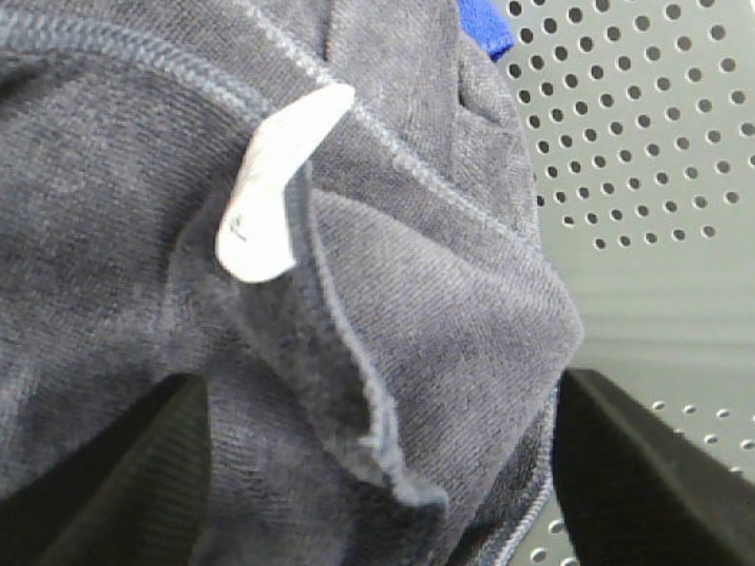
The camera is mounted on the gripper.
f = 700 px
**Question:** Is the grey perforated basket at (669, 141) on the right-hand or left-hand side of the towel at (109, 211) in this picture?
**Answer:** Right

**Question:** Would the gripper's fingertips stop short of the grey perforated basket at (669, 141) on a forward move of 20 centimeters?
**Answer:** No

